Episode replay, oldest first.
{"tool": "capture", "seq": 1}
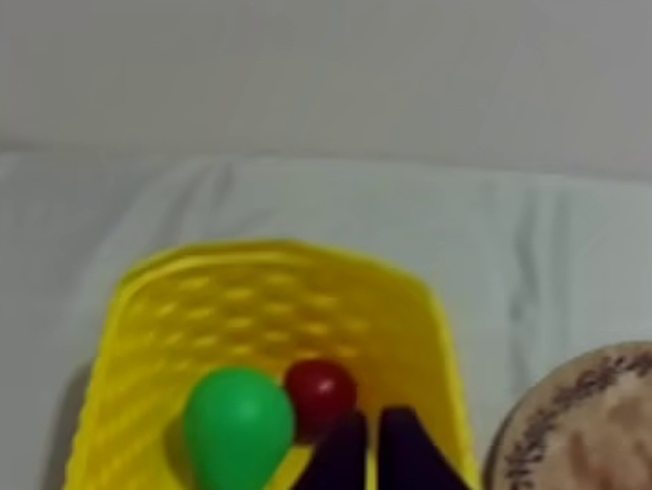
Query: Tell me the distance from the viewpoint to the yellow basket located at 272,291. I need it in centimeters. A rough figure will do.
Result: 45
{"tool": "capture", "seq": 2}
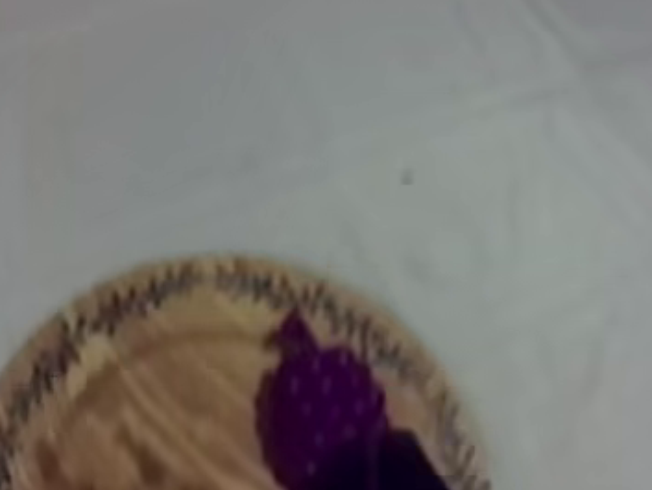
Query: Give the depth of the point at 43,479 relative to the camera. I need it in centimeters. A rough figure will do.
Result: 41
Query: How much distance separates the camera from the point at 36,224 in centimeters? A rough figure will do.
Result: 48
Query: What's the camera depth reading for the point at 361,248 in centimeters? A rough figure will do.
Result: 49
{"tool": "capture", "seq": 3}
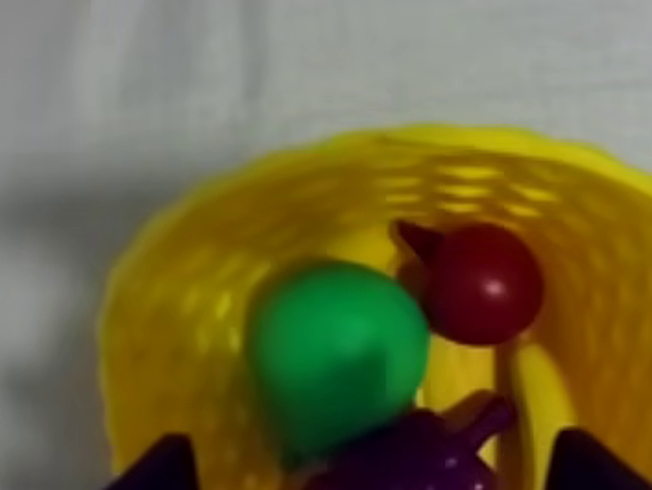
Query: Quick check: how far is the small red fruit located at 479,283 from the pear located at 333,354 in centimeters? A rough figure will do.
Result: 6
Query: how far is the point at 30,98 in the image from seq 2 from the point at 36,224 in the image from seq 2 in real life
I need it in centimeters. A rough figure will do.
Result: 11
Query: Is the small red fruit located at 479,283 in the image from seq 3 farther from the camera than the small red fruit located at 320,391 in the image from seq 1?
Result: No
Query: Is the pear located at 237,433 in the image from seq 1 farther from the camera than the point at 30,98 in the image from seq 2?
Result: No
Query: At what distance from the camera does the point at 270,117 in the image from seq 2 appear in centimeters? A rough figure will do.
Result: 53
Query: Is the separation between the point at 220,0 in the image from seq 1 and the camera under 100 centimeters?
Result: Yes
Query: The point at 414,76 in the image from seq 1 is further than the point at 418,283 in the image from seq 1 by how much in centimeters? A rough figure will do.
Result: 25
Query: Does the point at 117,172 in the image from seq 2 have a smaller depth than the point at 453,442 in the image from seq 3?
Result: No
